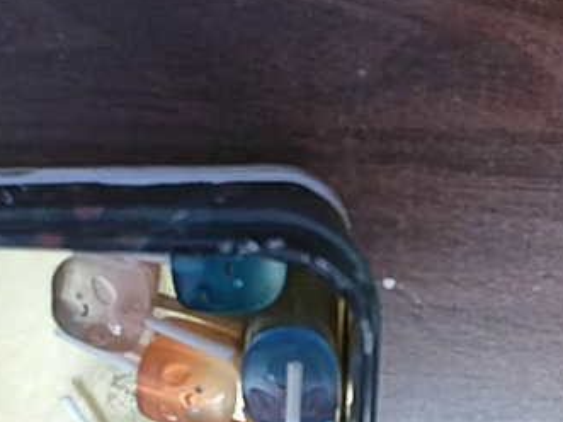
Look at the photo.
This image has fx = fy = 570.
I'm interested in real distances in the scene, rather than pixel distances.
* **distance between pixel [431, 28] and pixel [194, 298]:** 8 centimetres.
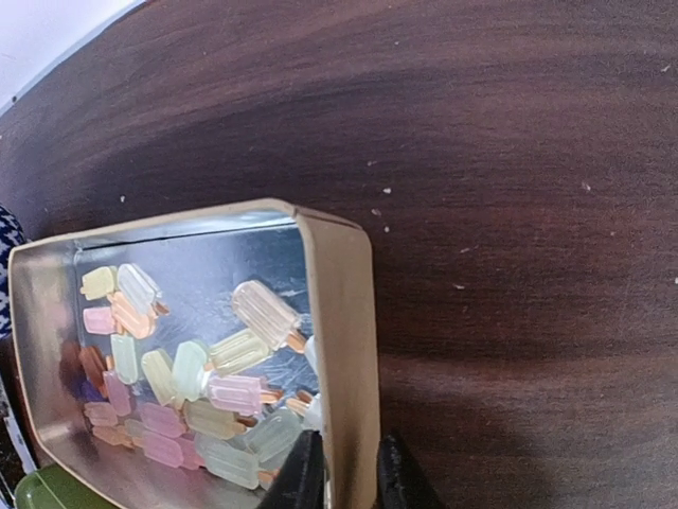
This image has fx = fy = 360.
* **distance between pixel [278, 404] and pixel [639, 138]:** 17 centimetres.
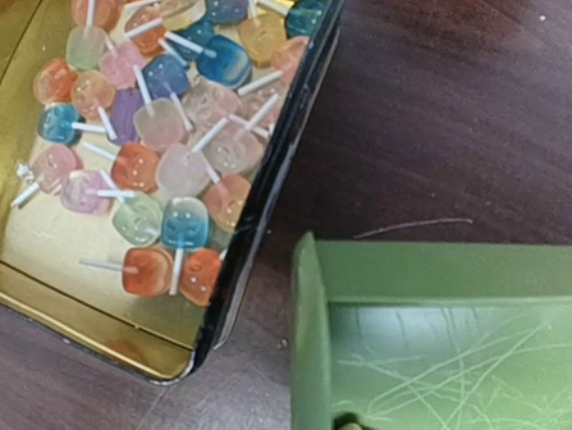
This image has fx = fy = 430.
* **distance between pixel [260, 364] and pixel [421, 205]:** 10 centimetres.
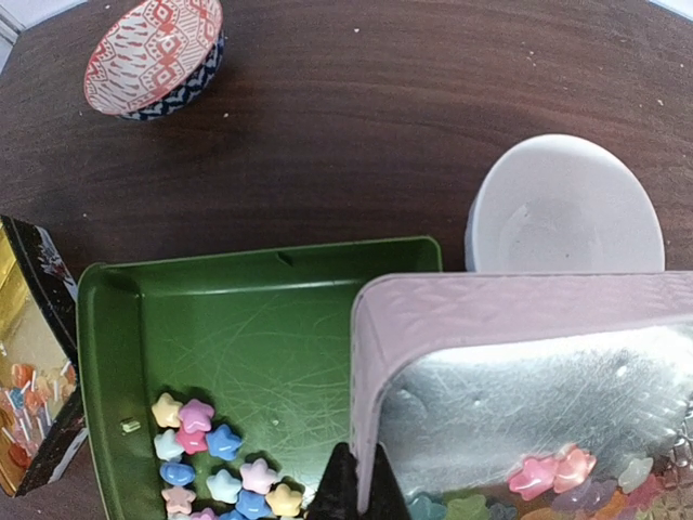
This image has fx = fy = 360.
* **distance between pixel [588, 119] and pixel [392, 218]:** 18 centimetres.
